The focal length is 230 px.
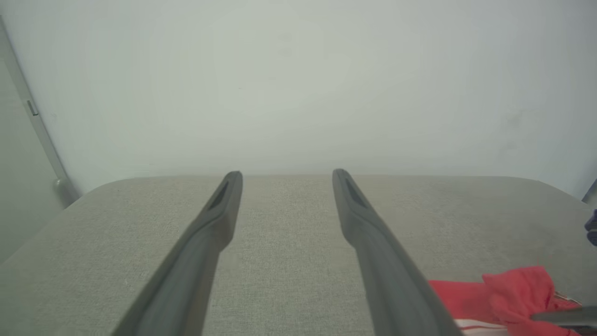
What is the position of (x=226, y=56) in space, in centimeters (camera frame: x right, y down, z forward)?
(-17.4, -25.4, 55.8)

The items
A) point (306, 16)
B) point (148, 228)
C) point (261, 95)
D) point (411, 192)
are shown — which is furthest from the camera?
point (261, 95)

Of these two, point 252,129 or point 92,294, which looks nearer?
point 92,294

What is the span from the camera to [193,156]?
0.678m

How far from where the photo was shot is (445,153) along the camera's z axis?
725mm

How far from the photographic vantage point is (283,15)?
0.528m

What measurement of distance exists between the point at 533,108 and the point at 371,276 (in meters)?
0.952

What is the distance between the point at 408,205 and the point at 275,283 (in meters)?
0.282

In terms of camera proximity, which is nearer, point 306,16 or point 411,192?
point 411,192

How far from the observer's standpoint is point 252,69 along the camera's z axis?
576 mm

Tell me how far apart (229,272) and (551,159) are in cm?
110.8

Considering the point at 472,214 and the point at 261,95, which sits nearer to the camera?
the point at 472,214

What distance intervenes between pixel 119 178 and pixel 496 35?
1152 millimetres

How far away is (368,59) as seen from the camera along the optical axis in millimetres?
583

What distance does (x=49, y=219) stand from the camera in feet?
2.067

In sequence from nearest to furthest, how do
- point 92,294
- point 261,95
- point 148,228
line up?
1. point 92,294
2. point 148,228
3. point 261,95

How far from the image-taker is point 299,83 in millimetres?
599

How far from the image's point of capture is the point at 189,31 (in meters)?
0.530

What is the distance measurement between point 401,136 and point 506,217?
34.5cm

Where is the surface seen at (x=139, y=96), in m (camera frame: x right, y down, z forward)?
(-0.413, -0.166, 0.591)

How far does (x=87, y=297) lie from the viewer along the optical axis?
248 mm

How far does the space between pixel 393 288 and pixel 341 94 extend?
60.5 centimetres

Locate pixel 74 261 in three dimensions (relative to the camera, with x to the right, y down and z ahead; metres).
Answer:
(-0.297, 0.136, 0.291)
